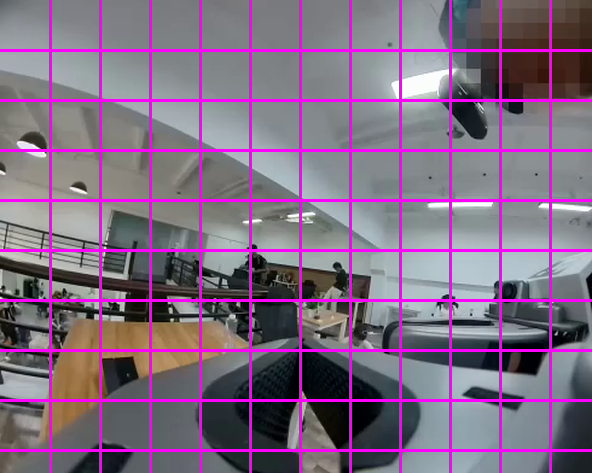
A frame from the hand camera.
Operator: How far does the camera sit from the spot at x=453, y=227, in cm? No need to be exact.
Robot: 319 cm
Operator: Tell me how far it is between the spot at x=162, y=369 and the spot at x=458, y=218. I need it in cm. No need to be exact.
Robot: 496 cm
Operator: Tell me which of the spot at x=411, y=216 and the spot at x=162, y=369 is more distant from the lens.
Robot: the spot at x=411, y=216
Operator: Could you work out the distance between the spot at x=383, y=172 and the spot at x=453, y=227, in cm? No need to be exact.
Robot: 209 cm
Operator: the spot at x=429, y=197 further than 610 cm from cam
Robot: no
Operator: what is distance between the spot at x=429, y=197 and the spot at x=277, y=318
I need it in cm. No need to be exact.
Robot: 367 cm
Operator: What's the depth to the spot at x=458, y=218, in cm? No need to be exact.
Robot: 316 cm
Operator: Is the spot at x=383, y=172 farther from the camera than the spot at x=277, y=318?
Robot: yes
